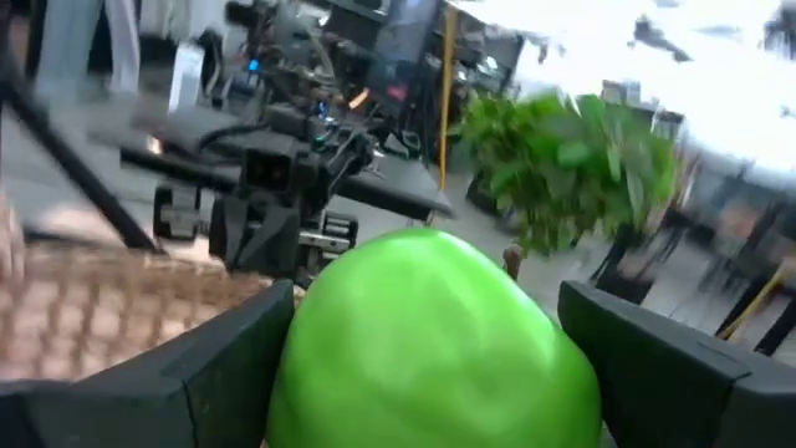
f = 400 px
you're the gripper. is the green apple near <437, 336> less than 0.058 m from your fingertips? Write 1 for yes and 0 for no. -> 1
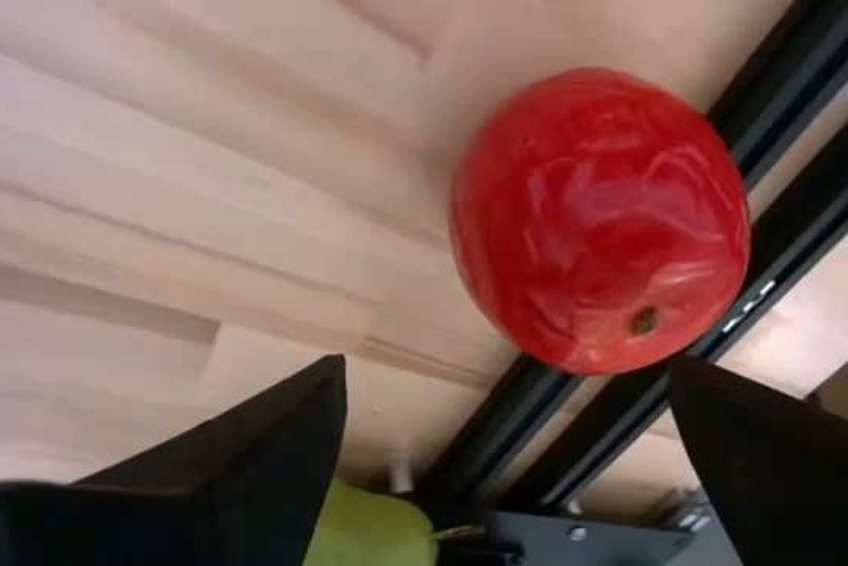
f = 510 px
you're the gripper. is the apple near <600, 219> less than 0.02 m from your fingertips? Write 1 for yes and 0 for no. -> 0
